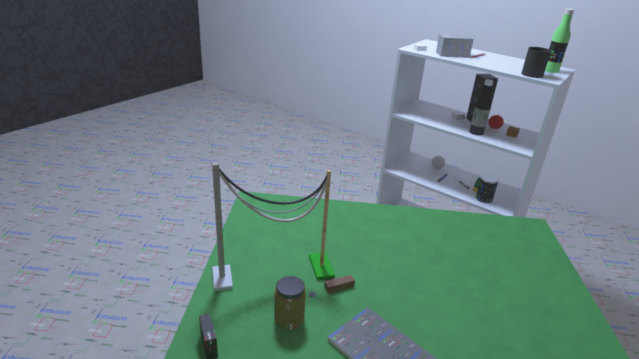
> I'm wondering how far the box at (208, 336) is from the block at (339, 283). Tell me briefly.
About 43 cm apart.
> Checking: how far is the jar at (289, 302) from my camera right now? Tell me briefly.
Approximately 121 cm.
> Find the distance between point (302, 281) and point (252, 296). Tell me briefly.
Straight line: 20 cm.
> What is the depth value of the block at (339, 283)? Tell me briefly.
Somewhere near 140 cm.
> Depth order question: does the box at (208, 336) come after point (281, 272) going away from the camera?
no
